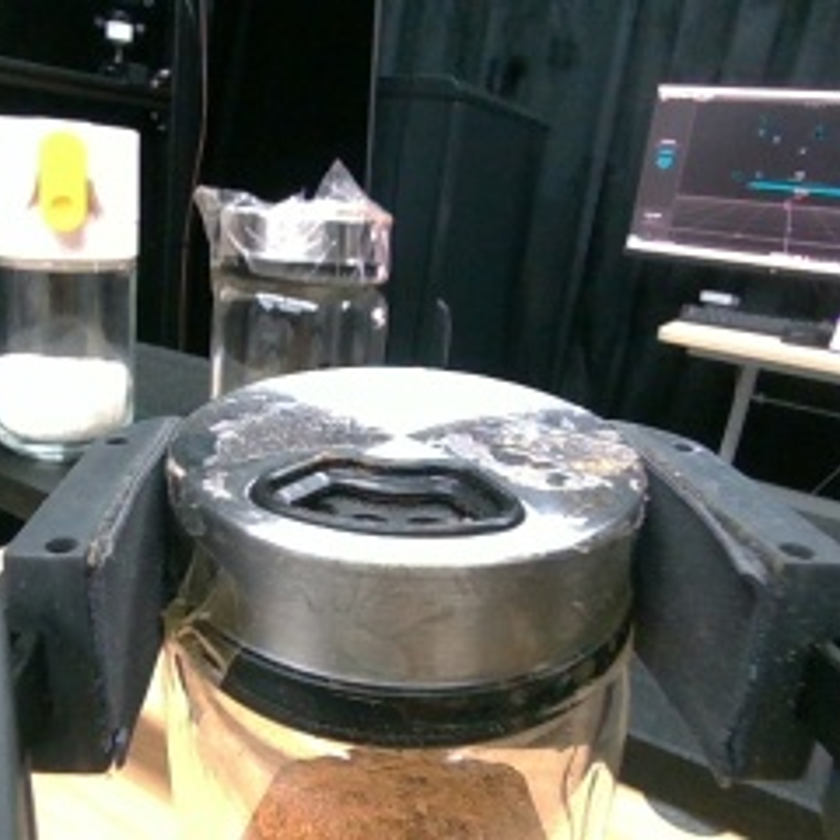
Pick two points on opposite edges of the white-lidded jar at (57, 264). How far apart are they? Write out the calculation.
Real size ≈ 12.9 cm
Opposite edges: (57, 120), (57, 460)
Size in the image = 460 − 120 = 340 px
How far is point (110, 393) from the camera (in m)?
0.31
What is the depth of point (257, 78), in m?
1.48
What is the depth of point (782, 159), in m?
1.54
